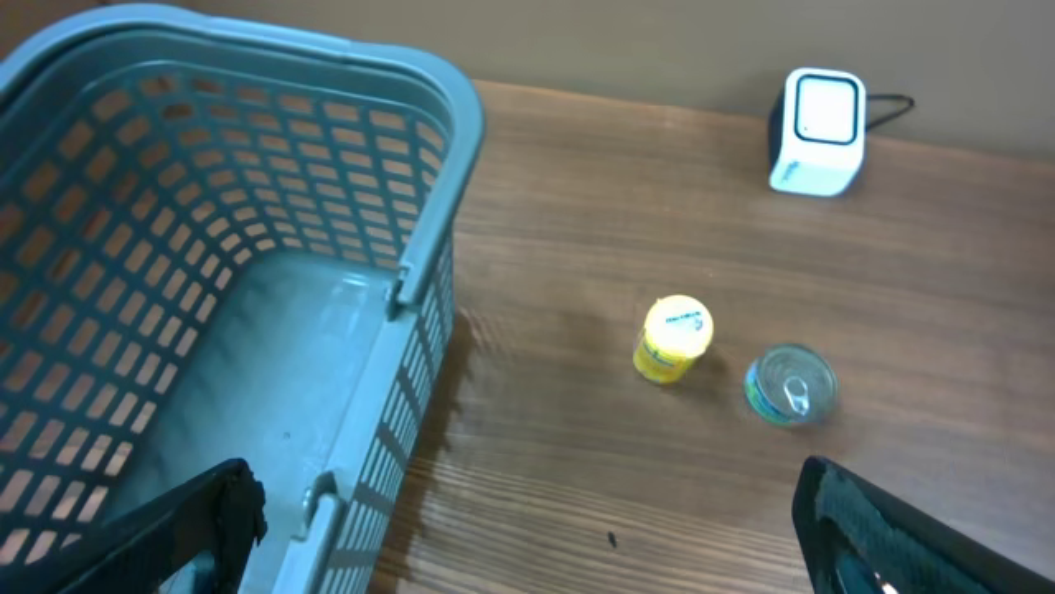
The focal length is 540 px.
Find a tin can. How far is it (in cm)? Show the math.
Position in the image: (676, 335)
Edges: (644, 325), (701, 354)
Size in the image = √((701 − 644)² + (354 − 325)²) = 64 px
Real size ≈ 5.4 cm
Distance from the camera = focal length × real size ÷ size in the image = 540 × 5.4 ÷ 64 = 45.6 cm
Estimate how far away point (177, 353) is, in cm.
48.2
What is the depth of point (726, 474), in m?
0.491
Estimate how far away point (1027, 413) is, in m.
0.517
